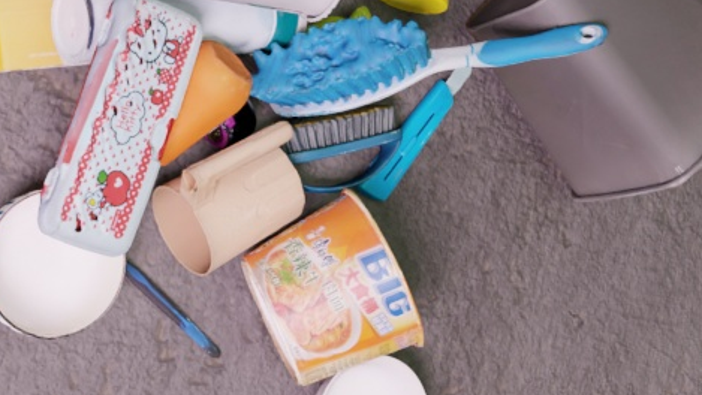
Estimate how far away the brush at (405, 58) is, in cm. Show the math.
Edges: (263, 103), (596, 21)
Real size across the line of sight ~ 30.1 cm
Apparent size = sqrt((596 - 263)**2 + (103 - 21)**2) = 343 px
Focal length ~ 1370 px
Distance = focal length * real size / apparent size = 1370 * 30.1 / 343 = 120.2 cm
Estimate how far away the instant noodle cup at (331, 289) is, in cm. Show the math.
Edges: (299, 220), (365, 362)
Real size across the line of sight ~ 13.4 cm
Apparent size = sqrt((365 - 299)**2 + (362 - 220)**2) = 157 px
Distance = focal length * real size / apparent size = 1370 * 13.4 / 157 = 116.9 cm
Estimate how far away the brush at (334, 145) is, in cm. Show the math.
Edges: (286, 151), (400, 129)
Real size across the line of sight ~ 10.6 cm
Apparent size = sqrt((400 - 286)**2 + (151 - 129)**2) = 116 px
Distance = focal length * real size / apparent size = 1370 * 10.6 / 116 = 125.2 cm
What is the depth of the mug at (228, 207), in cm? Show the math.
Edges: (152, 215), (293, 131)
Real size across the line of sight ~ 13.8 cm
Apparent size = sqrt((293 - 152)**2 + (215 - 131)**2) = 164 px
Distance = focal length * real size / apparent size = 1370 * 13.8 / 164 = 115.3 cm
